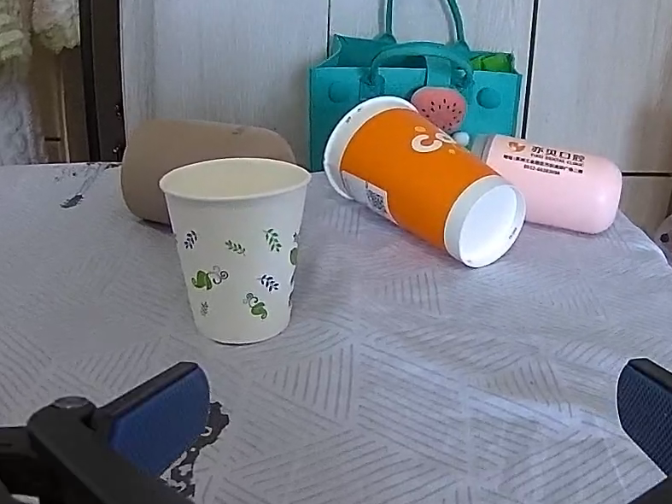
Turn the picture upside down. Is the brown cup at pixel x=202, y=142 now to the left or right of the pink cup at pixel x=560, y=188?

Right

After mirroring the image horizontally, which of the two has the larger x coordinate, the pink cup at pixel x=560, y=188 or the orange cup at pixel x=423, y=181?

The orange cup

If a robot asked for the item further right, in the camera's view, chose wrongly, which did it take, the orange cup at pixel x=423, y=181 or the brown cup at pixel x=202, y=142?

The brown cup

